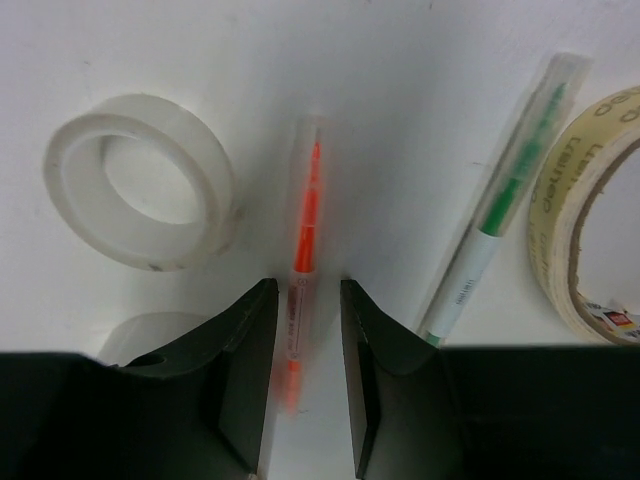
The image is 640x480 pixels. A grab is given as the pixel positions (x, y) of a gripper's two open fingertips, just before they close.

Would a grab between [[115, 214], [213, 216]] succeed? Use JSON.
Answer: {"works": false, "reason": "too_narrow"}

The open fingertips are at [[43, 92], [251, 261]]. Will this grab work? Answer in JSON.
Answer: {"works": true}

